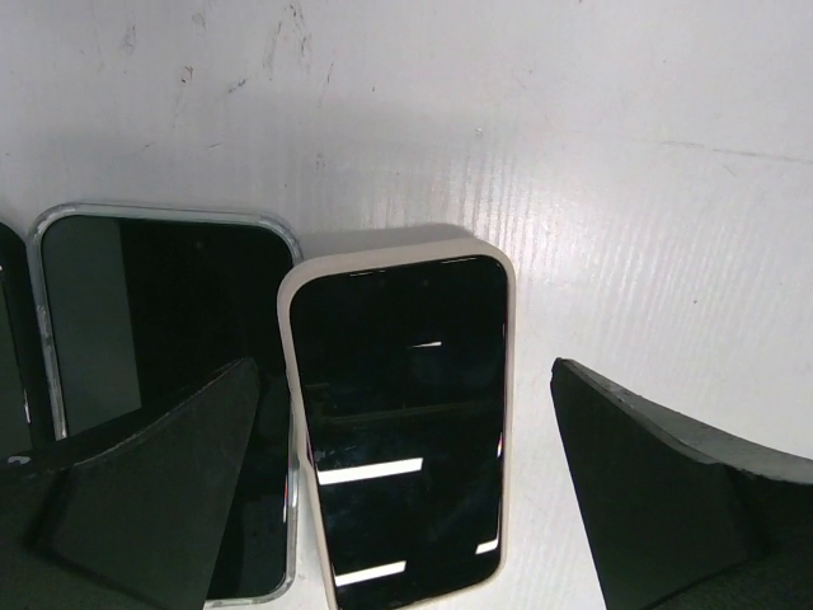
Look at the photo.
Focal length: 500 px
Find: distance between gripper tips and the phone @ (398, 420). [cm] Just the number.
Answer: 3.5
